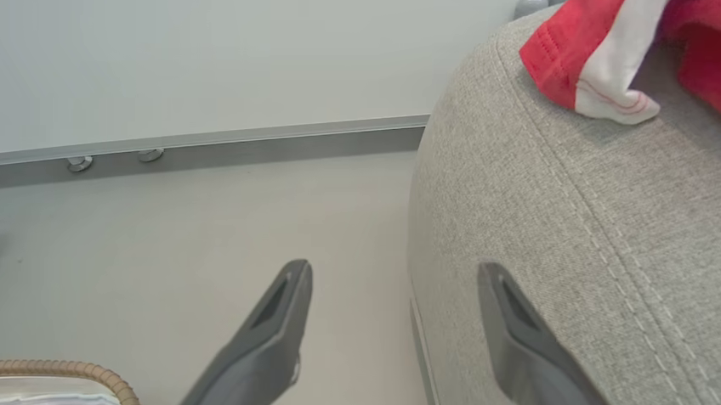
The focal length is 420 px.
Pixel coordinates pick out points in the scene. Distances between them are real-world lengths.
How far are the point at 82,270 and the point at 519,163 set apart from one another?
1.882 ft

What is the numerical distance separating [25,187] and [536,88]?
76.8cm

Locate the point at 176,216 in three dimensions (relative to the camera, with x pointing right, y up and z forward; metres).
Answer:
(-0.261, -0.022, 0.601)

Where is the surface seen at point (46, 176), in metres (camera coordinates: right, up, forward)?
(-0.503, 0.042, 0.679)

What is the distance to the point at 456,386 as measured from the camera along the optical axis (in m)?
0.219

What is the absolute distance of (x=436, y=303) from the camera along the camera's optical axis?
251 millimetres

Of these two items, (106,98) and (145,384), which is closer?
(145,384)

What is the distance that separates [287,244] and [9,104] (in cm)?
39.6

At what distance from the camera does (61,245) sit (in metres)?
0.578

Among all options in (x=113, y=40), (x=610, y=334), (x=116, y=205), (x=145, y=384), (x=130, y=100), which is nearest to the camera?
(x=610, y=334)

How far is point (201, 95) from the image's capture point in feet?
1.832

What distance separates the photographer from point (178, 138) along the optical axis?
23.78 inches

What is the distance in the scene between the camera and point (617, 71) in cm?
14.7

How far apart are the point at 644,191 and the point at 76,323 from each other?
0.584 metres

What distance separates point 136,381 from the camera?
440mm

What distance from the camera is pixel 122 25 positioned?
48.9 cm

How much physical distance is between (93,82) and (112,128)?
0.228ft

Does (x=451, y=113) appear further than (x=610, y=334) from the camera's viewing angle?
Yes

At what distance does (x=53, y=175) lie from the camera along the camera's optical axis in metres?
0.681

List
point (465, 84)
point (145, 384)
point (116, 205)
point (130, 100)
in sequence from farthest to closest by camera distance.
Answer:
1. point (116, 205)
2. point (130, 100)
3. point (145, 384)
4. point (465, 84)

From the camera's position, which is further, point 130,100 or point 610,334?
point 130,100

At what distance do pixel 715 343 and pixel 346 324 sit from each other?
1.289 ft

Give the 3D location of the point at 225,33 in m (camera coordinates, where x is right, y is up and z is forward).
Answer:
(-0.156, 0.196, 0.506)
